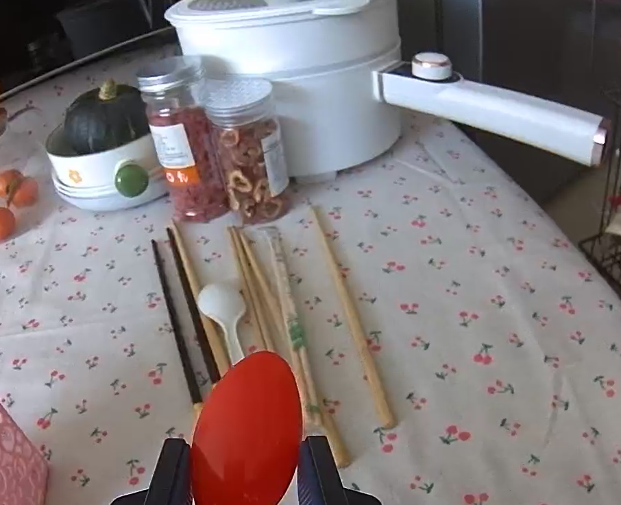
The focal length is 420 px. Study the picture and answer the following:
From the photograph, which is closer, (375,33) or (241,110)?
(241,110)

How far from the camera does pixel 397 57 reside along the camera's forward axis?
0.475m

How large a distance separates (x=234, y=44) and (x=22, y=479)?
37.0cm

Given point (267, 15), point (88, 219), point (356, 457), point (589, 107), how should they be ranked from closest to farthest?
point (356, 457) → point (267, 15) → point (88, 219) → point (589, 107)

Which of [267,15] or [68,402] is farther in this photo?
[267,15]

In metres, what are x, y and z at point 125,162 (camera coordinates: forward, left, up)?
(0.457, 0.174, 0.089)

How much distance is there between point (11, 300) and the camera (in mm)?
405

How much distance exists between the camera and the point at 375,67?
447 millimetres

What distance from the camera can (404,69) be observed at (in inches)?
17.55

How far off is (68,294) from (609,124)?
48.0 centimetres

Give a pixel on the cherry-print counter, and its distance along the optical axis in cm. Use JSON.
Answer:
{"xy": [485, 375], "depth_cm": 30.7}

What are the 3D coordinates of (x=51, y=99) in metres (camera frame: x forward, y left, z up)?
(0.625, 0.356, 0.227)

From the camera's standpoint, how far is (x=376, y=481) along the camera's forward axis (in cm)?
25.6

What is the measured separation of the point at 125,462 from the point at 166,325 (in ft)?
0.386

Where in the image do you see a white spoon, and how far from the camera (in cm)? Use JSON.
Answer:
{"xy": [223, 310], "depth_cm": 35.7}

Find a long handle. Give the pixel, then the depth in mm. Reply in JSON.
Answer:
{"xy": [502, 114], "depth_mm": 390}

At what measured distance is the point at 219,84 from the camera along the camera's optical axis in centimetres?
42.6

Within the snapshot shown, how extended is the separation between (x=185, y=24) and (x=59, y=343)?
30.3cm

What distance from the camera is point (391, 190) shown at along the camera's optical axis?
48.5cm

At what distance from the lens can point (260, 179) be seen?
43.5cm

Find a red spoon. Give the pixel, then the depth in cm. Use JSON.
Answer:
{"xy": [238, 457], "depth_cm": 10.6}
